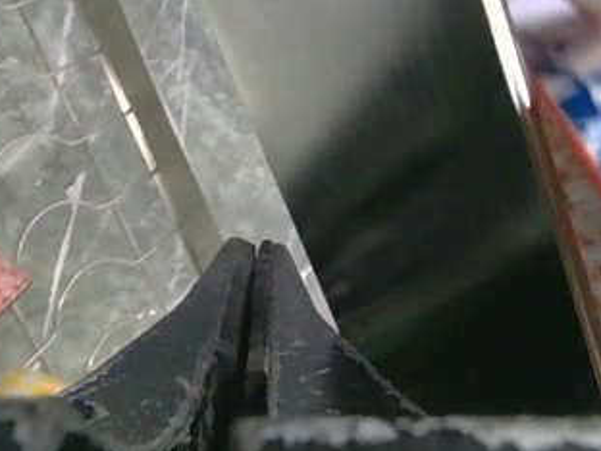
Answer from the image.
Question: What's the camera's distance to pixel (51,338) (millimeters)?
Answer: 477 millimeters

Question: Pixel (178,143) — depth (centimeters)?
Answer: 57.2 centimeters

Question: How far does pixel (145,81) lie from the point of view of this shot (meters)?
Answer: 0.550 meters

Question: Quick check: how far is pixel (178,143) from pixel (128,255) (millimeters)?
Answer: 91 millimeters

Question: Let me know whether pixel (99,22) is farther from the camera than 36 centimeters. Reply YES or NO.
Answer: YES

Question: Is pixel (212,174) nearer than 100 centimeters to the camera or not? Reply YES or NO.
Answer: YES

